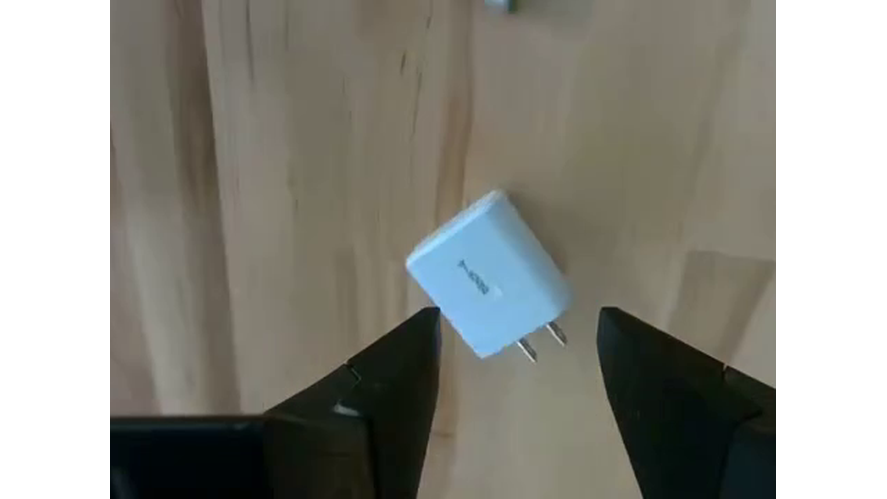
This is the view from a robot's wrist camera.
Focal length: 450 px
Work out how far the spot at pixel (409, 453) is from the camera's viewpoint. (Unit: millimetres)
Its depth is about 77 millimeters.
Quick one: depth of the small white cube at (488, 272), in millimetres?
Estimated at 145 millimeters.
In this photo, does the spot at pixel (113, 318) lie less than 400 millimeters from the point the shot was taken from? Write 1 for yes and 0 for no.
1
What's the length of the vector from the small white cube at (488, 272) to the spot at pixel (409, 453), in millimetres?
Estimated: 76 millimeters.
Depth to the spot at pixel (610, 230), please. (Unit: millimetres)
Estimated at 162 millimeters.
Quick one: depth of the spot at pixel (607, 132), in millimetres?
I'd say 151 millimeters.
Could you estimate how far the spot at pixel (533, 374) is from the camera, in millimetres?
That's 188 millimeters.
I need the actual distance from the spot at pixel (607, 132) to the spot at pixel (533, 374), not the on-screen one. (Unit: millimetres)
Best guess: 103 millimeters.
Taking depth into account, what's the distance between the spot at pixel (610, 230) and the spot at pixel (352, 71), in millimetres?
Estimated: 110 millimeters.
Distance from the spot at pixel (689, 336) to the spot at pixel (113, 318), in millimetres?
My estimate is 256 millimeters.
